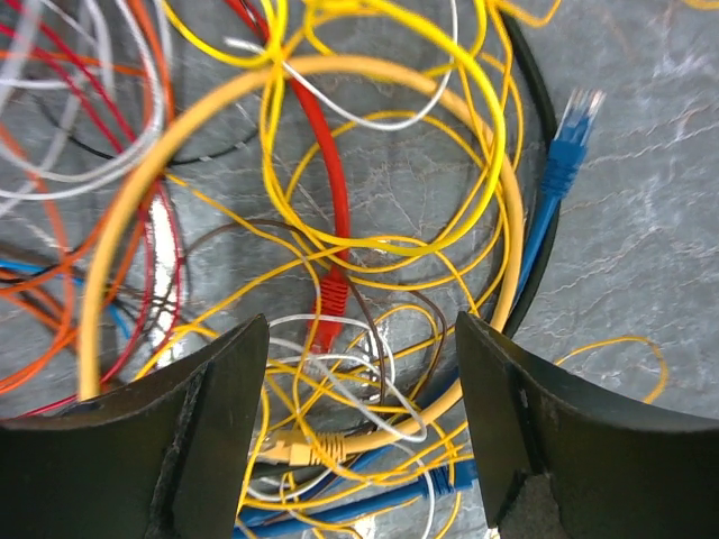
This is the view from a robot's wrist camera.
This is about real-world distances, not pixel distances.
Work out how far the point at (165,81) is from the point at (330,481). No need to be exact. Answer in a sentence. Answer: The Euclidean distance from the point at (165,81) to the point at (330,481) measures 17 centimeters.
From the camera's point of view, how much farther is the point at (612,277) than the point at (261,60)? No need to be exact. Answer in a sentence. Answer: How much farther the point at (612,277) is than the point at (261,60) from the camera: 7 centimeters.
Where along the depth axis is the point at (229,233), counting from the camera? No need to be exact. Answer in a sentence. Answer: Seen from the camera, the point at (229,233) lies at a depth of 17 centimeters.
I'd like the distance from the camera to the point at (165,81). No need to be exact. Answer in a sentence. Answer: The camera is separated from the point at (165,81) by 15 centimeters.
